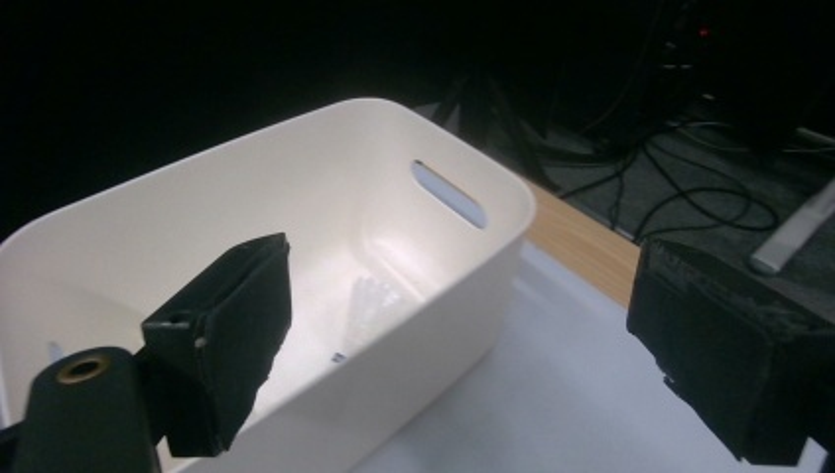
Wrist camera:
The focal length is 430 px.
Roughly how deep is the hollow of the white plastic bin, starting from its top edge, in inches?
5.6
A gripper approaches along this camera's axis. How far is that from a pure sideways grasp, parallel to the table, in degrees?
44
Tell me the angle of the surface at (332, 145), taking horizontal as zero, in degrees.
87
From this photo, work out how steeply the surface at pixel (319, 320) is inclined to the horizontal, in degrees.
1
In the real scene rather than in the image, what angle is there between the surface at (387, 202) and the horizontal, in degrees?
83
